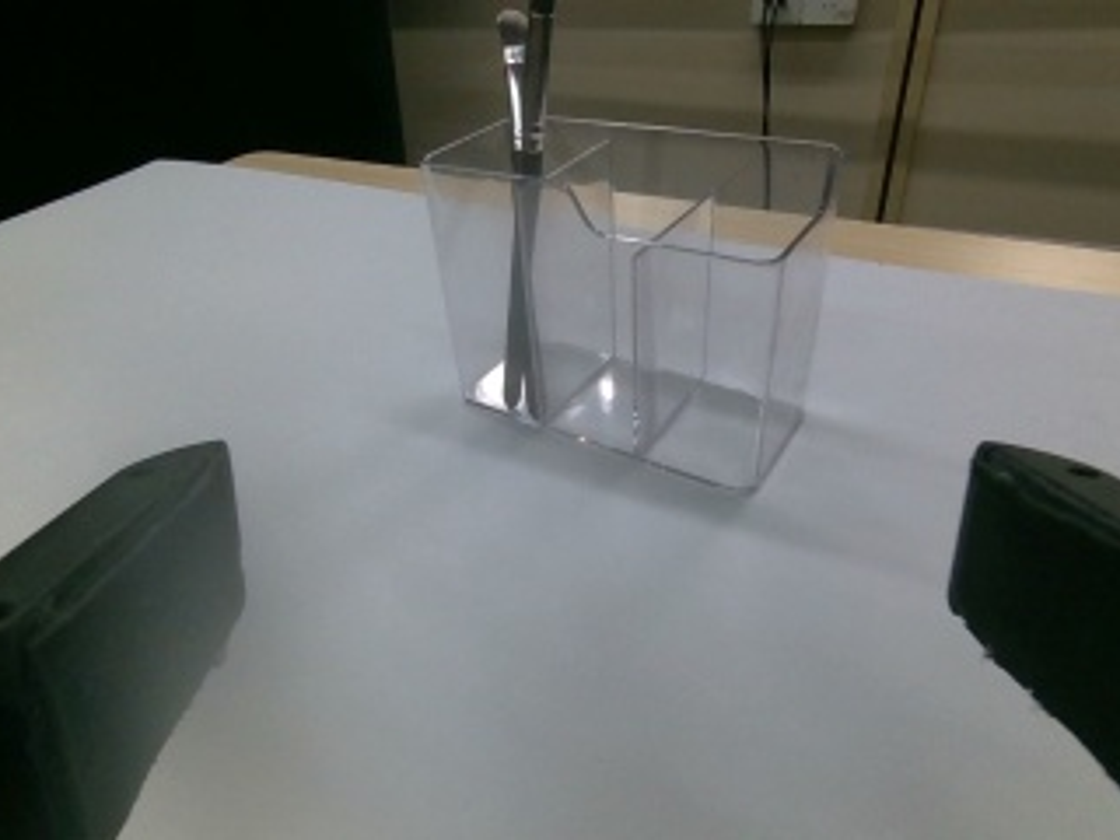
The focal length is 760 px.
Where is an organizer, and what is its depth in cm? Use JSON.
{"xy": [635, 260], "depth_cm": 22.9}
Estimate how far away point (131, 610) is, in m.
0.068
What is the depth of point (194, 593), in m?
0.079
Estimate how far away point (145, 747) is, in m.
0.071
